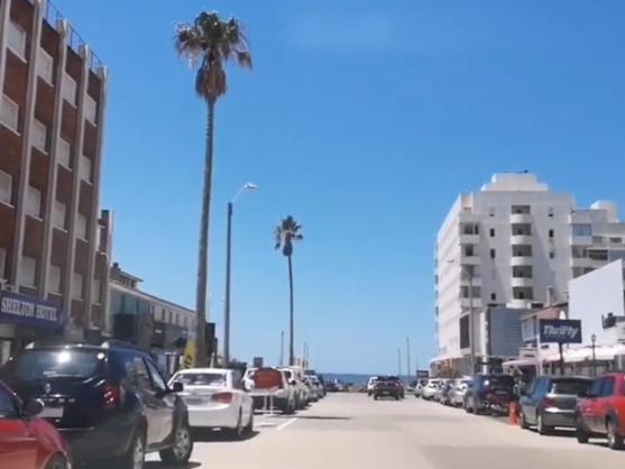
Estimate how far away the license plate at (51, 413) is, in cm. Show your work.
Edge pixels: (40, 413), (63, 412)
True size ~ 27.7 cm
Size in pixels = sqrt((63 - 40)**2 + (413 - 412)**2) = 23 px
Focal length ~ 950 px
Depth = focal length * true size / size in pixels = 950 * 27.7 / 23 = 1144.1 cm
